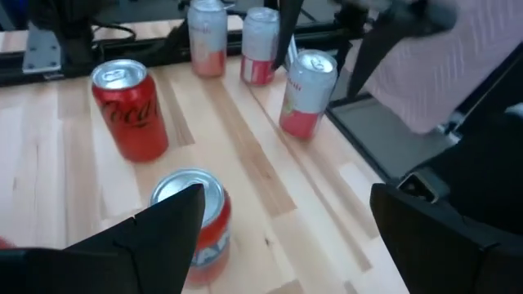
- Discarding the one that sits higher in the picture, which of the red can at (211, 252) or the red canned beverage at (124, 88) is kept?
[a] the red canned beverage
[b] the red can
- [b] the red can
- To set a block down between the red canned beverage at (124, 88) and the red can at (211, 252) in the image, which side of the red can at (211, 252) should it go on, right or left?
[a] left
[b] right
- [a] left
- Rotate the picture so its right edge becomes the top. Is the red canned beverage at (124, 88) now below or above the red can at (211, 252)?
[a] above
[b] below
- [b] below
